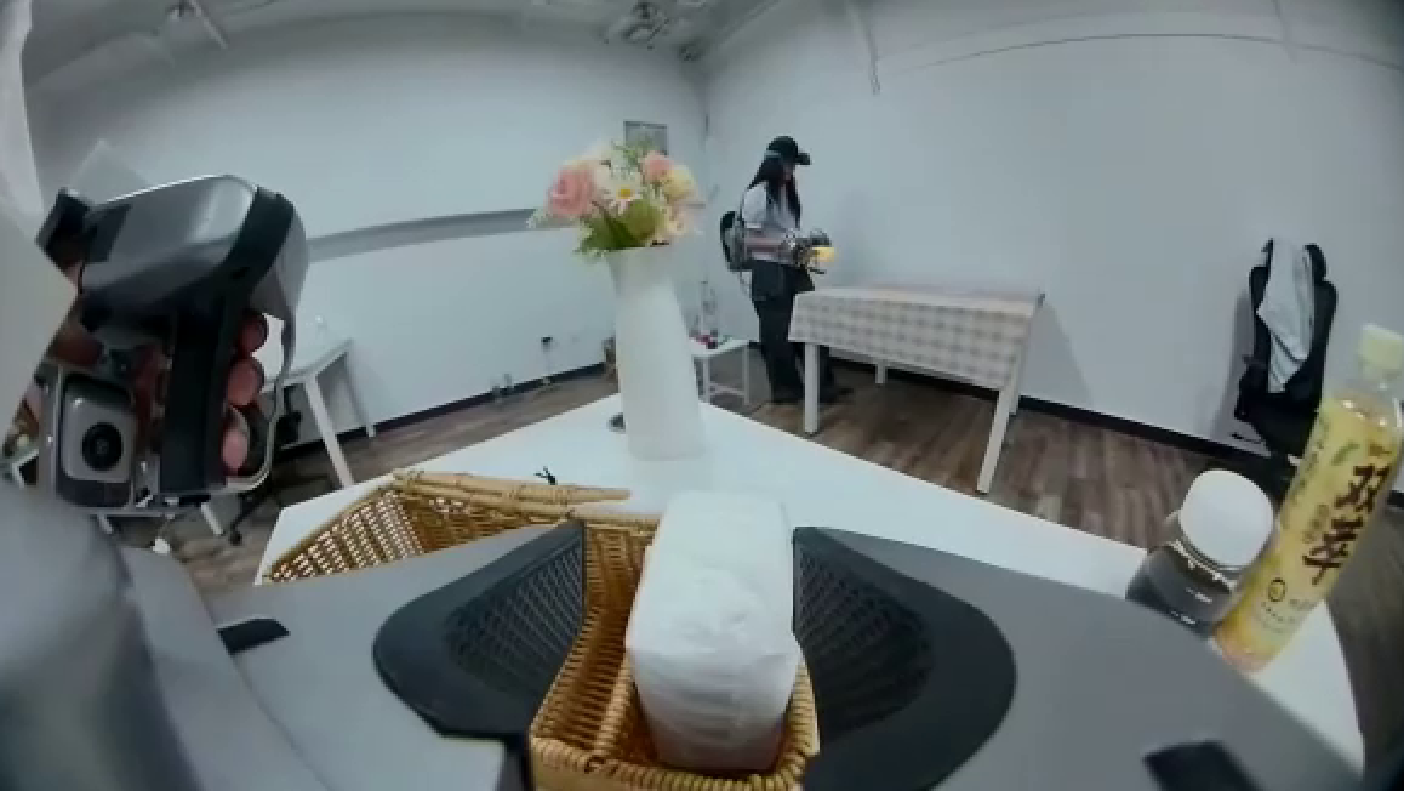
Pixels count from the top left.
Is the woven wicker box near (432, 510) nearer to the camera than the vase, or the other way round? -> The woven wicker box, by the look of it.
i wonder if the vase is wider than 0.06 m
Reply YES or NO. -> YES.
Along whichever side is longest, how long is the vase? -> Approximately 0.231 m.
